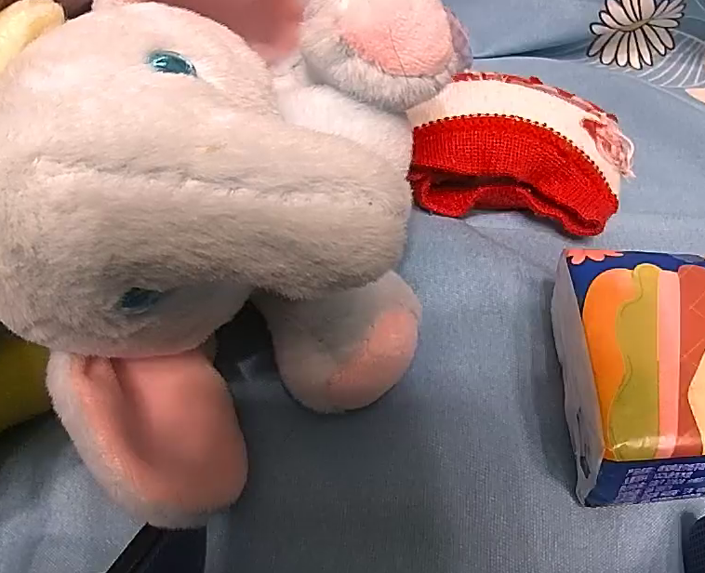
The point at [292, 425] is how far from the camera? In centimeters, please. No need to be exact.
13 centimeters

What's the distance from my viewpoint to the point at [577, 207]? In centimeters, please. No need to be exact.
15 centimeters

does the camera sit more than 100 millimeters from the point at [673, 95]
yes

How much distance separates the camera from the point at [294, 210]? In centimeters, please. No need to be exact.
7 centimeters

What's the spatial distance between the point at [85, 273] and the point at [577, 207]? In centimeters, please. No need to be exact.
13 centimeters

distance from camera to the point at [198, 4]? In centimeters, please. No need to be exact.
10 centimeters

